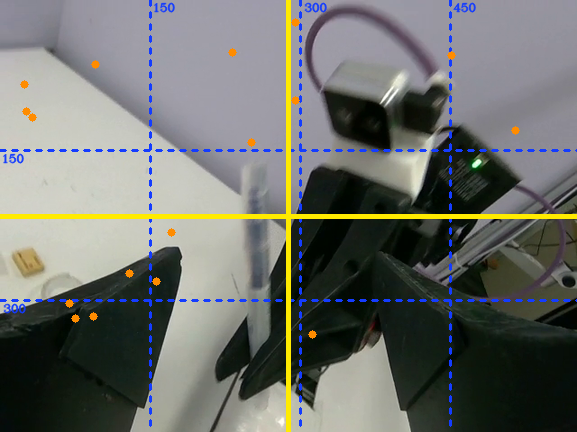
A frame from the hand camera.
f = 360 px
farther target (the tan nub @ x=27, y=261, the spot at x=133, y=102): spot at x=133, y=102
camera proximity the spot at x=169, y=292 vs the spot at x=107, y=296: spot at x=107, y=296
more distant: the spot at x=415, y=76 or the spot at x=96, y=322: spot at x=415, y=76
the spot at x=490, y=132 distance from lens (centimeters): 63
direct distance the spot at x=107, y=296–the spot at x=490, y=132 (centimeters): 69
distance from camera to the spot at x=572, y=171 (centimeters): 62
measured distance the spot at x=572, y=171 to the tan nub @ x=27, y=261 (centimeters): 85
